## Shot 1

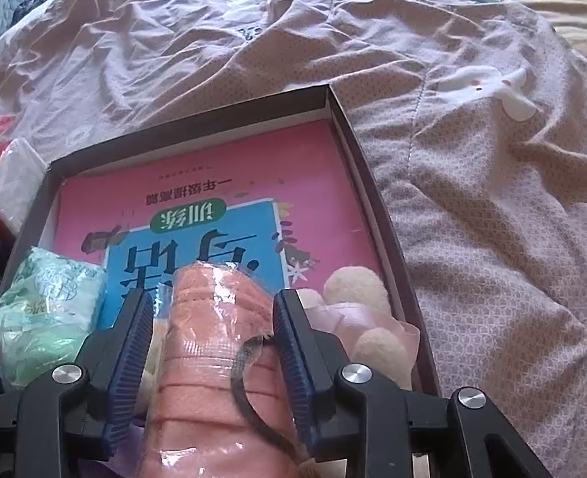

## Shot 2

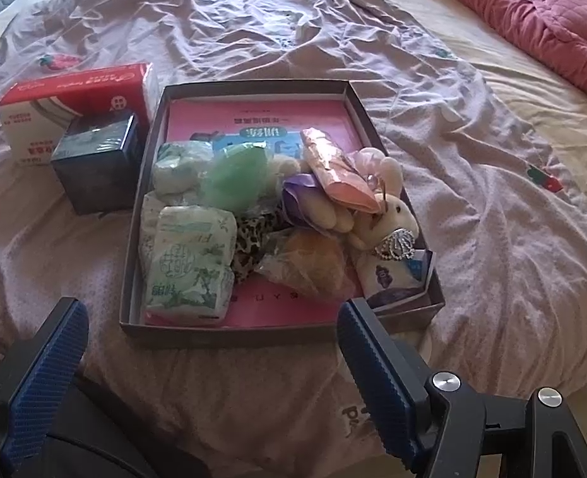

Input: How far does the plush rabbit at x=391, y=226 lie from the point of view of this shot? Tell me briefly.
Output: It's about 10.6 inches away.
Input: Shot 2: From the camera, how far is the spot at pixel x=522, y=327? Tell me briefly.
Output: Looks like 11.7 inches.
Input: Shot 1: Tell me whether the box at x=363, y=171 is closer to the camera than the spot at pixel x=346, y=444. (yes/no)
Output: no
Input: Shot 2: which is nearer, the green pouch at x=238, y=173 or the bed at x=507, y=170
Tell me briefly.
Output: The green pouch is closer.
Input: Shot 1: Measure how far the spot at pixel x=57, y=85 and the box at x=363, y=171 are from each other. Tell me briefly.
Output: Close to 16.6 inches.
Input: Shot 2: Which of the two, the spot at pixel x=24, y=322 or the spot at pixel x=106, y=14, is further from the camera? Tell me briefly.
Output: It would be the spot at pixel x=106, y=14.
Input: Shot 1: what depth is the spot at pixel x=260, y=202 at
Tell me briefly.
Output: It's roughly 9.3 inches from the lens.
